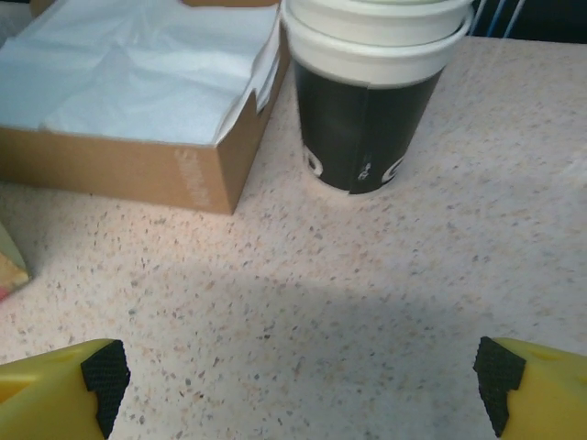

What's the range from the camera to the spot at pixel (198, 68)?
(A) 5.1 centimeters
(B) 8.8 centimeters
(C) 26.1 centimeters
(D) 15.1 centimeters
(C)
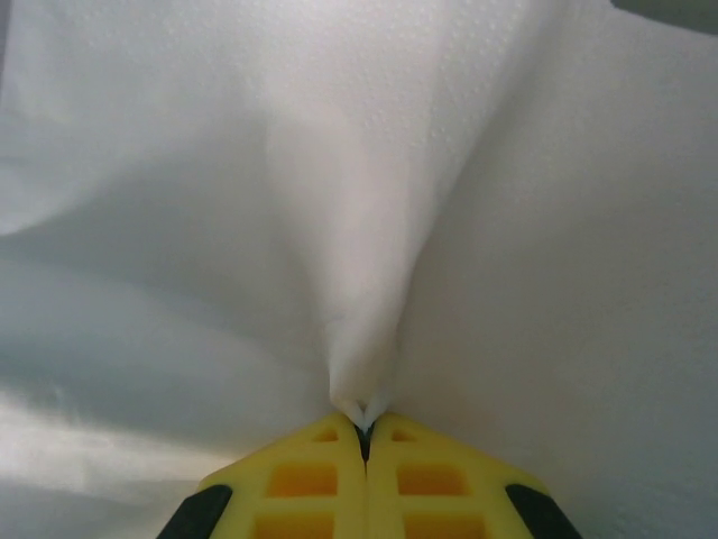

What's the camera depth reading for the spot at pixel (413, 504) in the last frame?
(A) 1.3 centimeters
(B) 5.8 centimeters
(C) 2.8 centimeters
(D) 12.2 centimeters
(B)
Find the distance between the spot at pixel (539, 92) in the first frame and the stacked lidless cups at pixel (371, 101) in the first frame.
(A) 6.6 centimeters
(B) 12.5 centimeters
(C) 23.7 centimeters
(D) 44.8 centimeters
(C)
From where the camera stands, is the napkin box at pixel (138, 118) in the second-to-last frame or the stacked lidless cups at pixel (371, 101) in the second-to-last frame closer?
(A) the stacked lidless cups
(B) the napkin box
(A)
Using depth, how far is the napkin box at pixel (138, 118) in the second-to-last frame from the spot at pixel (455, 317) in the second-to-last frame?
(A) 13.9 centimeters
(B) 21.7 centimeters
(B)
